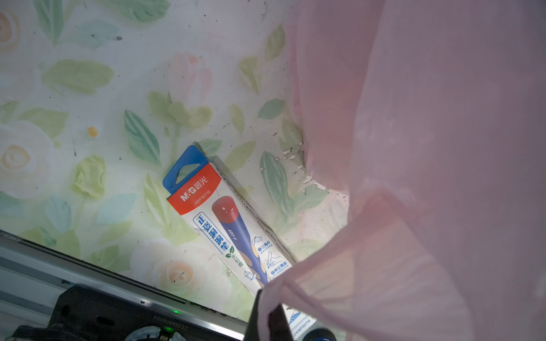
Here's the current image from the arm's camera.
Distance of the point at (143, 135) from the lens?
17.4 centimeters
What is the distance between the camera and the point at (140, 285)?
19.2 centimeters
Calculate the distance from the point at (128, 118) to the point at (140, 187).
5.8 centimeters
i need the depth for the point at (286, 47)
17.6 centimeters
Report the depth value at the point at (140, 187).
17.9 centimeters
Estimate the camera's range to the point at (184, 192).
16.7 centimeters
